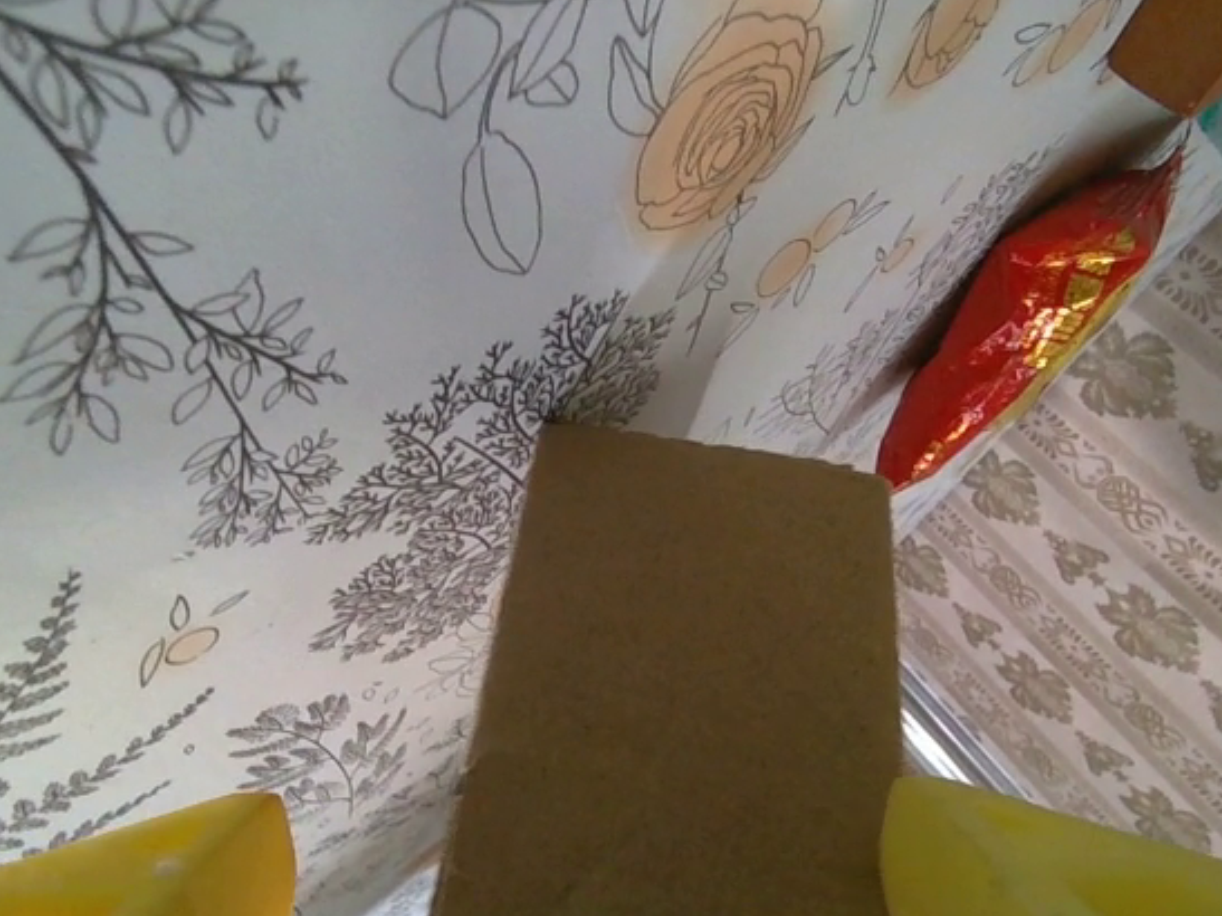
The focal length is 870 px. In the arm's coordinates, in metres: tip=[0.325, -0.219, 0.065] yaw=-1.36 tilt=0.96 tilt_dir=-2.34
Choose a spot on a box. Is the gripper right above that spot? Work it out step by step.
Box: pixel (660, 876)
Where the gripper would land: (587, 829)
Error right in the picture ≈ 0.003 m
Error up in the picture ≈ -0.005 m
Picture right, in the arm's axes = (cos(yaw), sin(yaw)) = (cos(-1.36), sin(-1.36)) = (0.209, -0.978)
Picture up, in the arm's axes = (-sin(yaw), cos(yaw)) = (0.978, 0.209)
Move = error right × picture right + error up × picture up = 0.003 × (0.209, -0.978) + (-0.005) × (0.978, 0.209) = (-0.004, -0.004) m
New position = tip + move = (0.325, -0.219) + (-0.004, -0.004) = (0.321, -0.223) m
Length of the move = √((-0.004)² + (-0.004)²) = 0.006 m
Lined up (within 0.02 m)? 0.006 < 0.02, so yes
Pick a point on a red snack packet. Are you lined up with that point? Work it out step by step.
Red snack packet: pixel (1057, 275)
Where the gripper would land: (587, 829)
Error right in the picture ≈ 0.154 m
Error up in the picture ≈ -0.061 m (measured parallel to the ground, though from here the point appears above the landing spot)
Picture right, in the arm's axes = (cos(yaw), sin(yaw)) = (cos(-1.36), sin(-1.36)) = (0.209, -0.978)
Picture up, in the arm's axes = (-sin(yaw), cos(yaw)) = (0.978, 0.209)
Move = error right × picture right + error up × picture up = 0.154 × (0.209, -0.978) + (-0.061) × (0.978, 0.209) = (-0.027, -0.163) m
New position = tip + move = (0.325, -0.219) + (-0.027, -0.163) = (0.298, -0.382) m
Length of the move = √((-0.027)² + (-0.163)²) = 0.165 m
Lined up (within 0.02 m)? 0.165 ≥ 0.02, so no
